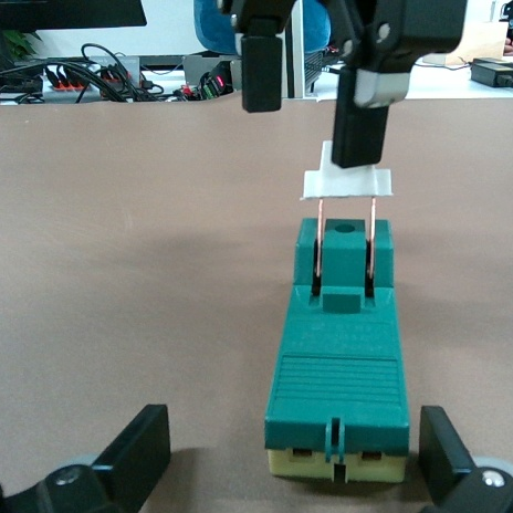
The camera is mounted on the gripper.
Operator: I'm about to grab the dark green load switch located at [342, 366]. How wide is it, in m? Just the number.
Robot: 0.041
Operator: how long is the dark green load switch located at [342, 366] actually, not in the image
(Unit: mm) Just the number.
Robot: 105
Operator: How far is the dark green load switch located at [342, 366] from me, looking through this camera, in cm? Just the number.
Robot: 13.9
